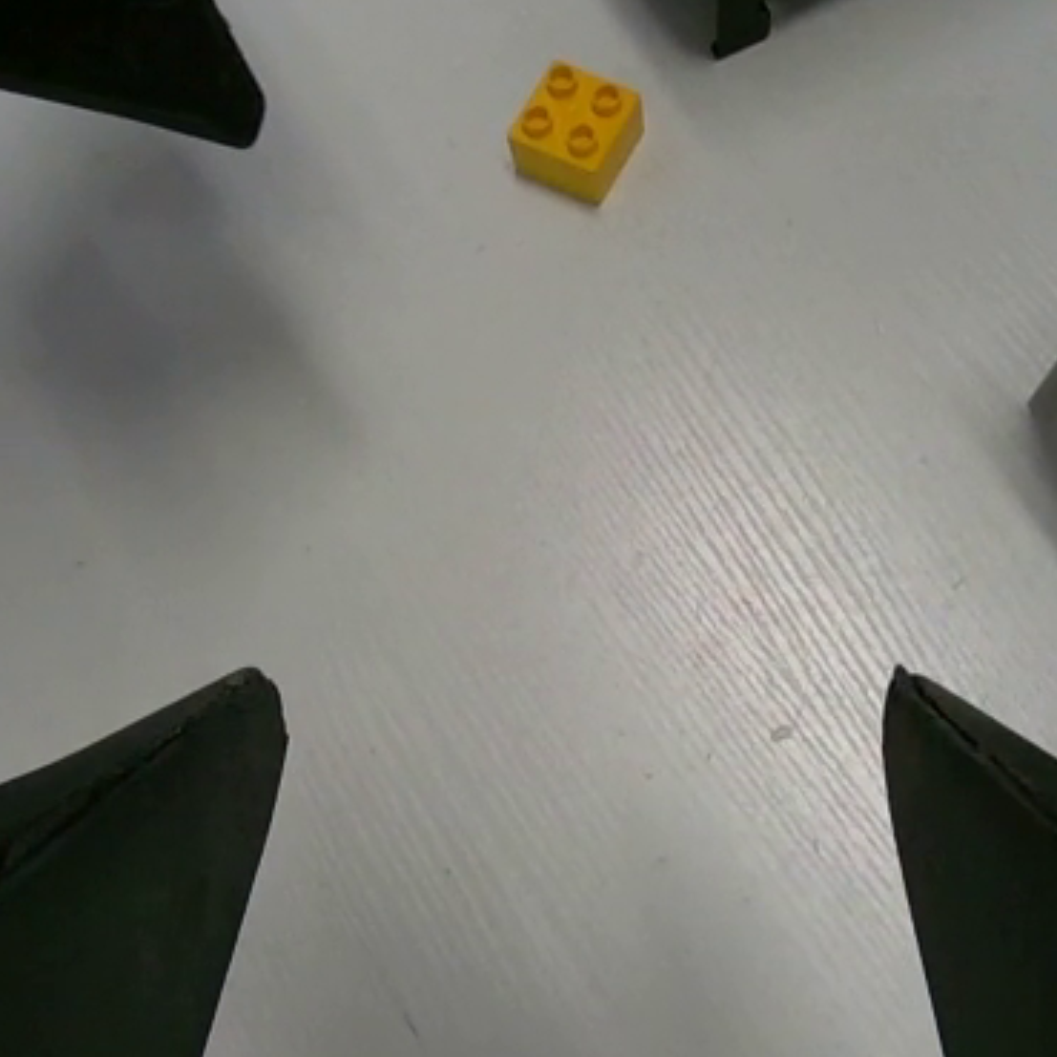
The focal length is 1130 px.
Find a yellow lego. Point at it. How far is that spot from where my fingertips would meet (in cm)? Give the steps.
Where the fingertips would meet: at (580, 700), depth ≈ 14.9 cm
Yellow lego: at (580, 127), depth ≈ 34.5 cm
Forward = object depth − fingertip depth = 34.5 − 14.9 = 19.6 cm
Right of the fingertips ≈ -0.9 cm
Down from the fingertips ≈ -15.5 cm
Distance = √(forward² + right² + down²) = √(19.6² + (-0.9)² + (-15.5)²) = 25.0 cm
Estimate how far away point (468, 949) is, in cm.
30.8
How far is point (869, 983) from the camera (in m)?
0.299
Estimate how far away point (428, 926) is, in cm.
31.0
